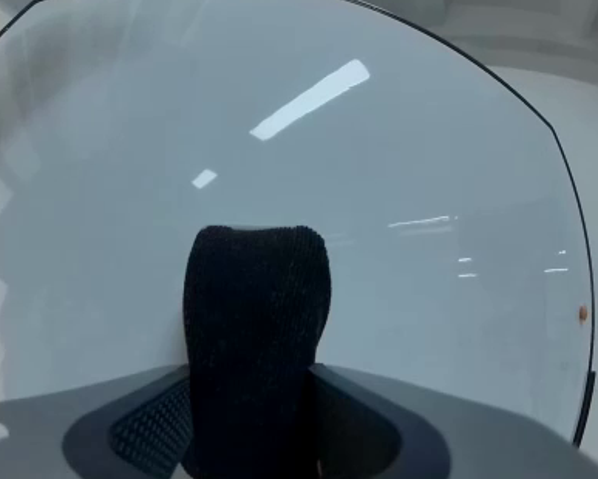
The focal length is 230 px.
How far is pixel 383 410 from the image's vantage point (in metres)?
0.054

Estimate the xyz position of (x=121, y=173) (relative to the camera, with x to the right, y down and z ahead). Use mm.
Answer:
(-126, -49, 135)

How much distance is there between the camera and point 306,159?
0.179 metres

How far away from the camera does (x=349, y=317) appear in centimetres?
15.7

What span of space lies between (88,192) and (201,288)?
4.97 inches

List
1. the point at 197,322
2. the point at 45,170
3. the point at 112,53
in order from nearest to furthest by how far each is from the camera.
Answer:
the point at 197,322
the point at 45,170
the point at 112,53

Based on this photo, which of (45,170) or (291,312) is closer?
(291,312)

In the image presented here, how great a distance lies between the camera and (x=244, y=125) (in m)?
0.172

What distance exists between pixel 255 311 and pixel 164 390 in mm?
44

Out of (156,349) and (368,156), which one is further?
(368,156)

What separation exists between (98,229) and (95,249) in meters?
0.014

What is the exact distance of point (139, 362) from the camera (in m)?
0.111

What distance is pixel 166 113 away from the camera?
156 millimetres

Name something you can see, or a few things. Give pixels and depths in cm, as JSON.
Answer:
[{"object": "eraser", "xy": [255, 334], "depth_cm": 8.7}]

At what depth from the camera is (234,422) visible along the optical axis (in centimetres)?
7.6

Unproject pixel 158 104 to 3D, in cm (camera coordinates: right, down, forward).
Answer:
(-11.3, -11.6, 15.7)

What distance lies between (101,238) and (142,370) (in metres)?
0.091

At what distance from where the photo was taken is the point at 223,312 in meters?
0.089
